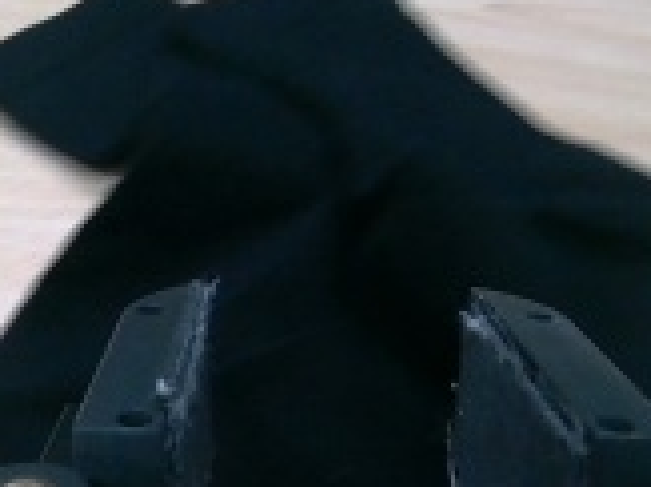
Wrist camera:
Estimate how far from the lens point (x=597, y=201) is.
Roughly 8.6in from the viewpoint.
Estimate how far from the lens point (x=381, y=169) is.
Roughly 8.6in from the viewpoint.
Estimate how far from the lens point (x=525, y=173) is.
Roughly 8.9in from the viewpoint.
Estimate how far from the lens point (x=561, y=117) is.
Roughly 9.7in from the viewpoint.
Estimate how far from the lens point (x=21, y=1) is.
Roughly 11.3in from the viewpoint.
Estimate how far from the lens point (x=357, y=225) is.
Roughly 8.2in from the viewpoint.
